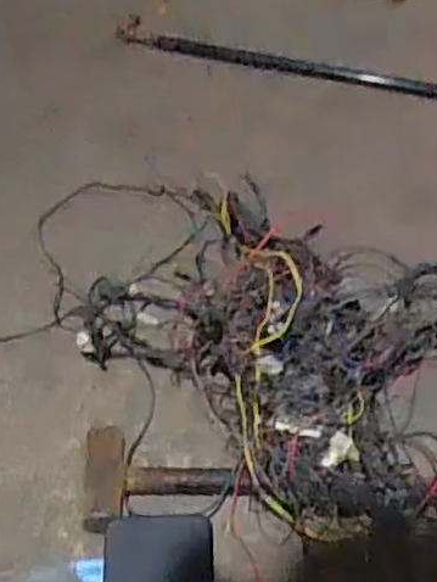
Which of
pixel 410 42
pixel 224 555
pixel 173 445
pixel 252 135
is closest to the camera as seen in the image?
pixel 224 555

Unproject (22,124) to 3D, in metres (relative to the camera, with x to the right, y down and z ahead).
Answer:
(-0.294, -0.247, 1.155)

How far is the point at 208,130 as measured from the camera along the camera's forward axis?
1.234m

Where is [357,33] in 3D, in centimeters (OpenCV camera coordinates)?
(26.2, -48.6, 150.0)

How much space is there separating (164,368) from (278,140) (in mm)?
552

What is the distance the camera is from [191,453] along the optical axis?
0.752 meters

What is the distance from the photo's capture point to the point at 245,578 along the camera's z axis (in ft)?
2.225

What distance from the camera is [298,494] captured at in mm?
685

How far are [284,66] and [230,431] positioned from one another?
0.638 meters

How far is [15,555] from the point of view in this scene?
66.8cm

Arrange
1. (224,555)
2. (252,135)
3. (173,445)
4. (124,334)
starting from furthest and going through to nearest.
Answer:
1. (252,135)
2. (124,334)
3. (173,445)
4. (224,555)

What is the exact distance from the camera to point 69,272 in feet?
2.996

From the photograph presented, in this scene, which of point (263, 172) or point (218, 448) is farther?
point (263, 172)

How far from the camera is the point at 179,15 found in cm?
132.7

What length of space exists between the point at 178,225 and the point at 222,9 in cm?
52.5

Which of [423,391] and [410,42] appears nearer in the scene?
[423,391]

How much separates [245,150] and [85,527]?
730 mm

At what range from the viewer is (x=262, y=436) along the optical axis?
27.30 inches

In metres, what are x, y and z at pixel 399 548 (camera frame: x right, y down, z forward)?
(0.169, 0.239, 0.695)

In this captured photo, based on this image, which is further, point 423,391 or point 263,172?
point 263,172

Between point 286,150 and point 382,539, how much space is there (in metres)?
0.713

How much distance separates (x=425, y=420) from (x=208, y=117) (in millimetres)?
641

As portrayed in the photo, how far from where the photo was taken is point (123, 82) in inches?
49.05
